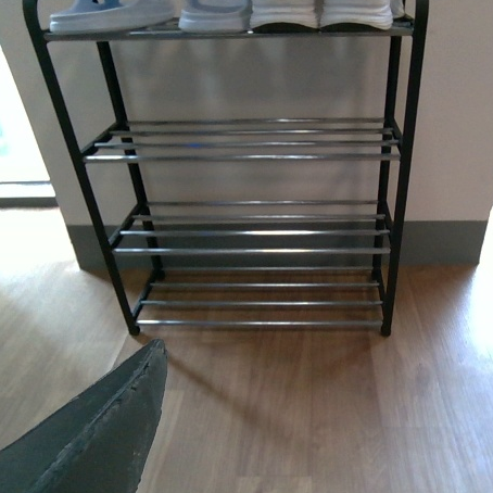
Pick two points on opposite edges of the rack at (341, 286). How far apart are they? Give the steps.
Real size ≈ 50.8 cm
Edges: (73, 163), (411, 163)
Size in the image = 411 - 73 = 338 px
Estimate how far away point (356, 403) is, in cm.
69.9
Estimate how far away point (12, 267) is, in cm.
105.7
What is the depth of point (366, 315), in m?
0.881
